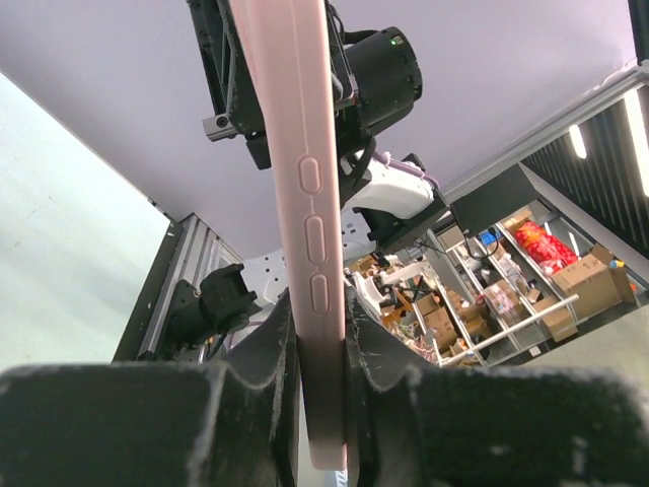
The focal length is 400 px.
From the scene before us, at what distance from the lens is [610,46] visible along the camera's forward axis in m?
0.769

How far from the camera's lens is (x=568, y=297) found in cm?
405.6

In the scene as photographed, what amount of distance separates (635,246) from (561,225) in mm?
742

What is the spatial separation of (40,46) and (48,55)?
0.015 m

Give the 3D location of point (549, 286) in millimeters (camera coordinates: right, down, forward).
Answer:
(2360, 427, 4200)

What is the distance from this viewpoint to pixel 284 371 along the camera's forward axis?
0.247 feet

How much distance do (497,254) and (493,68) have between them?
13.270 ft

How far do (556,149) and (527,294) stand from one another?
73.01 inches

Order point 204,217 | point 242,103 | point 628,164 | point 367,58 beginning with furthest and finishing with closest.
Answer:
point 628,164 > point 204,217 > point 367,58 > point 242,103

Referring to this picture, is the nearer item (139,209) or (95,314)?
(95,314)

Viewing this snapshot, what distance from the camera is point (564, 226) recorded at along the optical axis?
4.626 metres

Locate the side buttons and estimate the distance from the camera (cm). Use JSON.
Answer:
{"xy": [311, 176], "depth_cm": 8.0}

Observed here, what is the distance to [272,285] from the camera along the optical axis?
1.829ft

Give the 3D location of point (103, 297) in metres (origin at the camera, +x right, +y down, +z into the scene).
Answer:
(-0.304, 0.069, 0.534)

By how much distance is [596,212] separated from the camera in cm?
452.6

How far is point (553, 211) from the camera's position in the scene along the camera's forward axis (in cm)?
477.6

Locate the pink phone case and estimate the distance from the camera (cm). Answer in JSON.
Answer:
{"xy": [302, 122], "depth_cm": 7.5}

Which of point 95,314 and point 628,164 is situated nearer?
point 95,314

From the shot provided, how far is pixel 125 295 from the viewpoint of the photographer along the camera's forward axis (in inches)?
22.44
